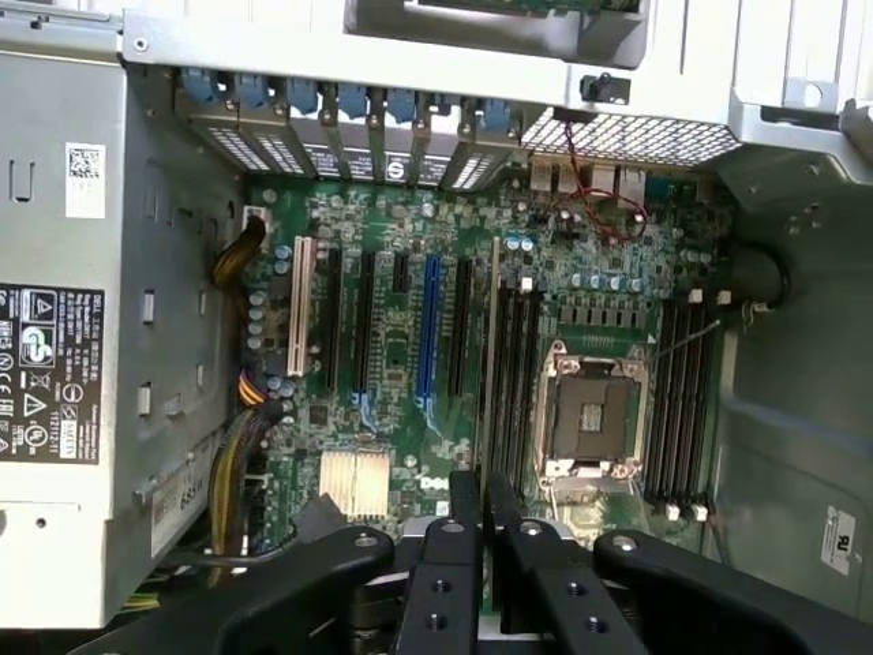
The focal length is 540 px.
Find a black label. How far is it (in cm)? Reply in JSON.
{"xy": [51, 374], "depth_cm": 19.3}
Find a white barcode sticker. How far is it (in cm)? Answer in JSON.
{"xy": [85, 179], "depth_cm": 18.9}
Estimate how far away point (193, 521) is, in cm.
29.6
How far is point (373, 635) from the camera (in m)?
0.098
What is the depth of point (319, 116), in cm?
22.5
